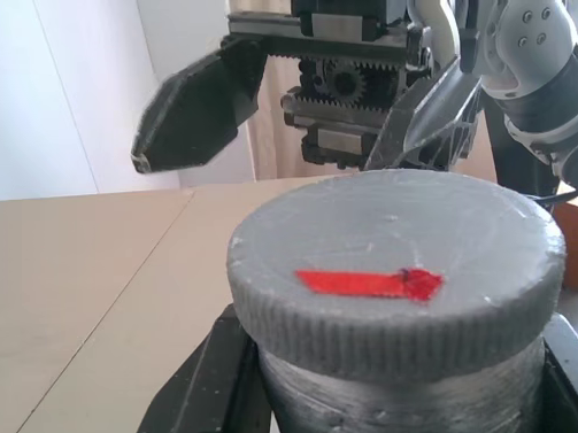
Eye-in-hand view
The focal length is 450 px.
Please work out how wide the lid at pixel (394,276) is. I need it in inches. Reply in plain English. The real width of the lid at pixel (394,276) is roughly 1.7in.
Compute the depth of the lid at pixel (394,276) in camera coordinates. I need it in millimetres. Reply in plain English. Looking through the camera, the lid at pixel (394,276) is about 59mm away.
